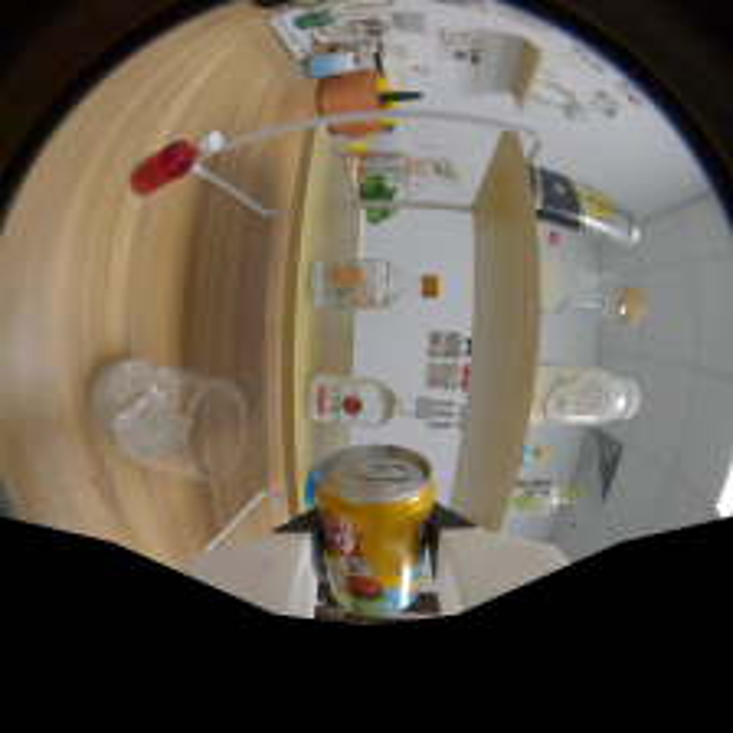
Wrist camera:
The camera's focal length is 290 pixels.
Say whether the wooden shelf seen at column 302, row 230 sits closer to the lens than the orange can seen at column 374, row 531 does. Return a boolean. False
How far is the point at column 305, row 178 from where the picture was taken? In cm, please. 17.9 cm.
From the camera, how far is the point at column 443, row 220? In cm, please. 184.2 cm.
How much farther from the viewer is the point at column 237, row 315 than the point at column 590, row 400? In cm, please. 18.8 cm.
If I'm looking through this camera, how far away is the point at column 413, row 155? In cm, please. 116.5 cm.
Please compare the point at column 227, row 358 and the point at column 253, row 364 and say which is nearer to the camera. The point at column 227, row 358.
